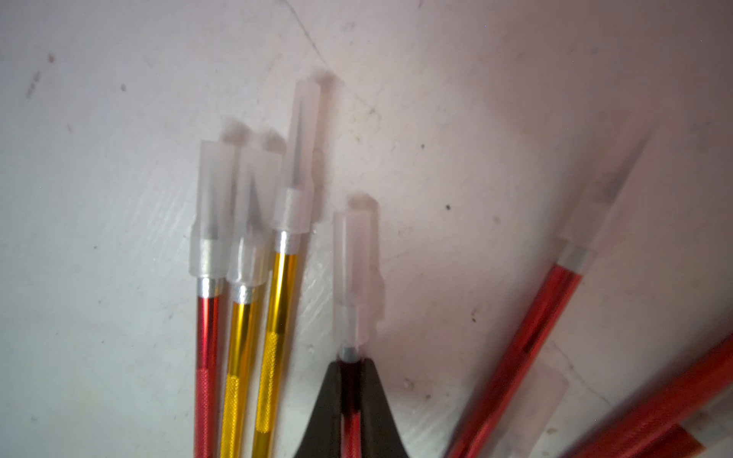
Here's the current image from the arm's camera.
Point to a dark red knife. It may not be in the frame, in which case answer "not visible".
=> x=352, y=416
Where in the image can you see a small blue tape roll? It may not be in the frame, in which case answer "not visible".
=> not visible
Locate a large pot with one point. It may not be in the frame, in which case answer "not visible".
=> not visible
